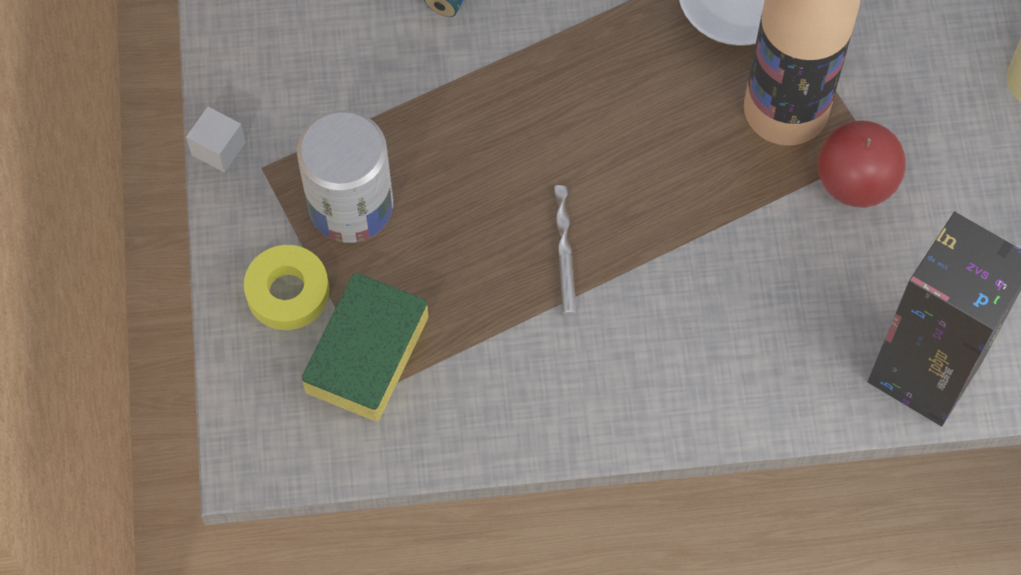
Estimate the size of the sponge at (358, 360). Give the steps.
True size: about 11.0 cm
Edge pixels: (337, 405), (393, 287)
Size in pixels = sqrt((393 - 337)^2 + (405 - 287)^2) = 131 px
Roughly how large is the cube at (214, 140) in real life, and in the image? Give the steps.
True size: about 4.4 cm
Edge pixels: (201, 159), (230, 118)
Size in pixels = sqrt((230 - 201)^2 + (159 - 118)^2) = 50 px
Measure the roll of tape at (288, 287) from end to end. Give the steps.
True size: about 7.2 cm
Edge pixels: (244, 287), (329, 287)
Size in pixels = 329 - 244 = 85 px
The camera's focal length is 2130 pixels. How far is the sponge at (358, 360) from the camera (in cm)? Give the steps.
Depth = focal length * true size / size in pixels = 2130 * 11.0 / 131 = 178.9 cm
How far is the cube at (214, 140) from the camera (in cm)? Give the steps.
Depth = focal length * true size / size in pixels = 2130 * 4.4 / 50 = 187.4 cm
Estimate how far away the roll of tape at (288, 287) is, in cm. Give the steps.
Depth = focal length * true size / size in pixels = 2130 * 7.2 / 85 = 180.4 cm
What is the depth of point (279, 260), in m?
1.81
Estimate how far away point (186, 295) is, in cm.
257.0
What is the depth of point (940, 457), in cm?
248.4
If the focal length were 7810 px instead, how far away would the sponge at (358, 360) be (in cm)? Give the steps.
Depth = focal length * true size / size in pixels = 7810 * 11.0 / 131 = 655.8 cm
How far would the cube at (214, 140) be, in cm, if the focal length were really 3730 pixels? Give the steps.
Depth = focal length * true size / size in pixels = 3730 * 4.4 / 50 = 328.2 cm
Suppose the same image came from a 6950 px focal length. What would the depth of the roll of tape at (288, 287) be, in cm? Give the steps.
Depth = focal length * true size / size in pixels = 6950 * 7.2 / 85 = 588.7 cm
